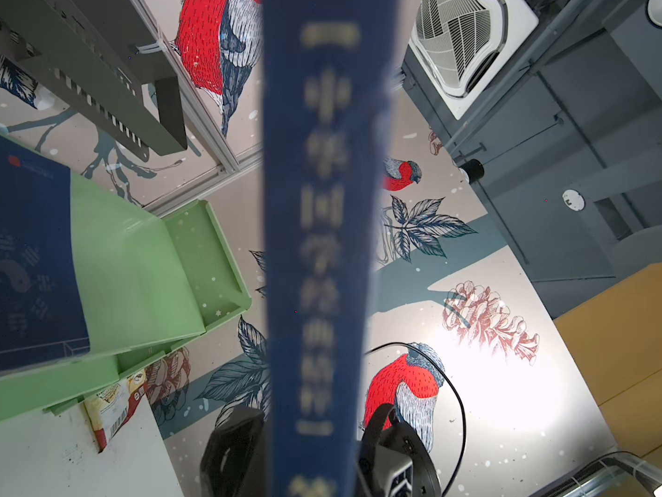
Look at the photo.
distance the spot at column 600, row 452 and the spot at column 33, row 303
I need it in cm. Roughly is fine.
Estimated: 110 cm.
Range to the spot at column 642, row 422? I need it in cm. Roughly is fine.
Roughly 93 cm from the viewpoint.
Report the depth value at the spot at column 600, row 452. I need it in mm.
About 815 mm.
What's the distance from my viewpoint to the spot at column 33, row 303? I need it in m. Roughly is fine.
0.17 m or so.
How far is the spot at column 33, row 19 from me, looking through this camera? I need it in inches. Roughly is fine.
Somewhere near 8 in.
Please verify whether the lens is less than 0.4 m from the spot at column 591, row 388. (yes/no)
no
